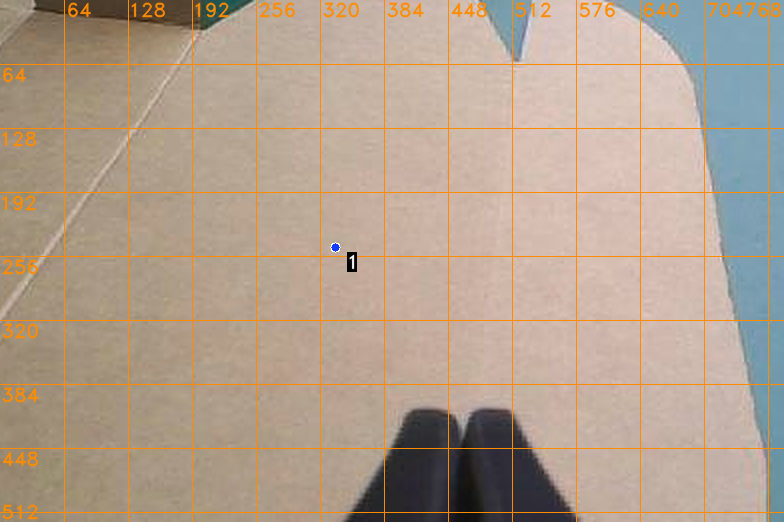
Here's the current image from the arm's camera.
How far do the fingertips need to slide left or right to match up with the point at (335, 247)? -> It comes to 5.0cm to the left.
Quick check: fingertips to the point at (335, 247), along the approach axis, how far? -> 27.9cm from the fingertips.
